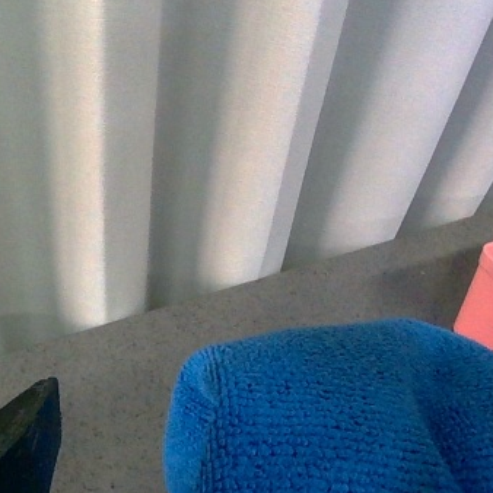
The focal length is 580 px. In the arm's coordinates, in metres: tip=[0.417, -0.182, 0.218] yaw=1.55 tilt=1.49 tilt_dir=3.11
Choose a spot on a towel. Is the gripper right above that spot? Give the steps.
Towel: pixel (360, 479)
Going straight down, the gripper lands at: (290, 424)
Error right in the image ≈ 0.011 m
Error up in the image ≈ -0.011 m
Image right, in the arm's axes = (cos(yaw), sin(yaw)) = (cos(1.55), sin(1.55)) = (0.021, 1.000)
Image up, in the arm's axes = (-sin(yaw), cos(yaw)) = (-1.000, 0.021)
Move = error right · image right + error up · image up = 0.011 · (0.021, 1.000) + (-0.011) · (-1.000, 0.021) = (0.011, 0.011) m
Target = tip + move = (0.417, -0.182) + (0.011, 0.011) = (0.428, -0.171) m
Length of the move = √(0.011² + 0.011²) = 0.016 m
Lined up (within 0.02 m)? 0.016 < 0.02, so yes
